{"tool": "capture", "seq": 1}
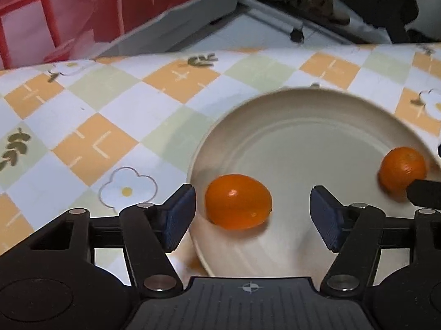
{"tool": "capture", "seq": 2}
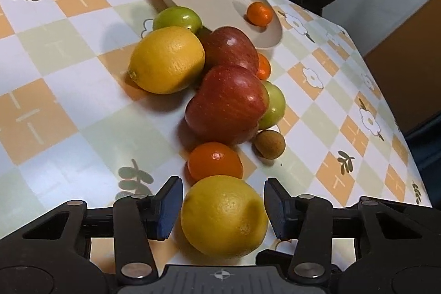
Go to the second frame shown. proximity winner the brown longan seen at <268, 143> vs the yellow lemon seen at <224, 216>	yellow lemon
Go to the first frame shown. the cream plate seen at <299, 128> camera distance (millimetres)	250
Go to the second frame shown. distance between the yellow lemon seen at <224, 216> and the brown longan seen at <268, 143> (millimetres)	125
